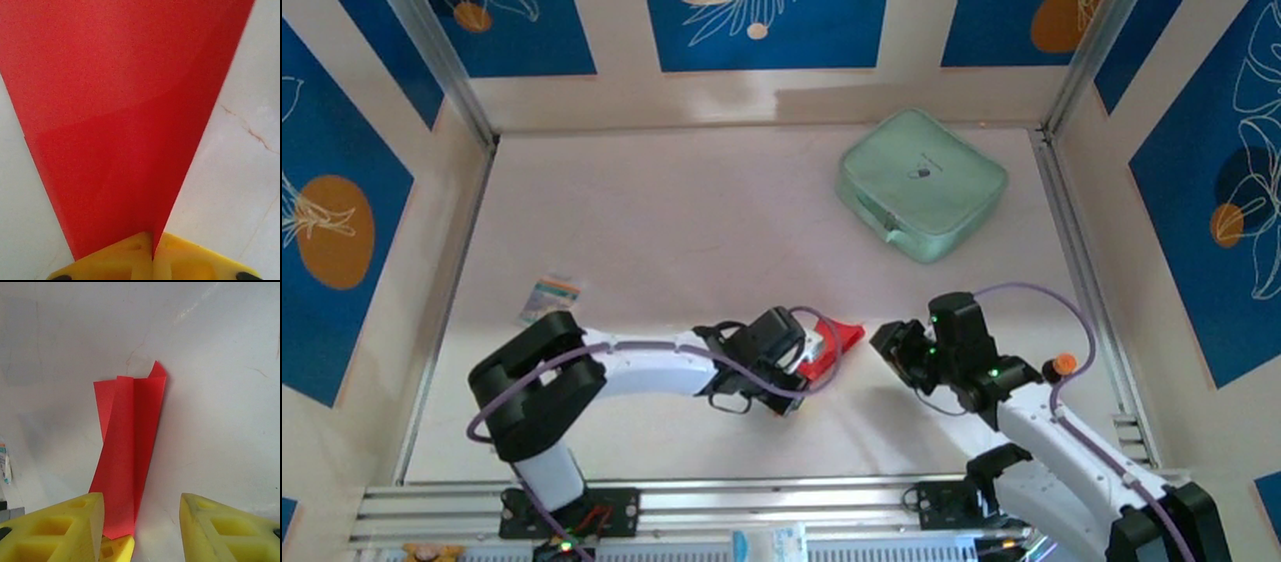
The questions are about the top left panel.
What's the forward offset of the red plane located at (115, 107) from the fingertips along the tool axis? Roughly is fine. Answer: 2 cm
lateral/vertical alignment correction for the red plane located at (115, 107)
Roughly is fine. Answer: left by 1 cm and up by 4 cm
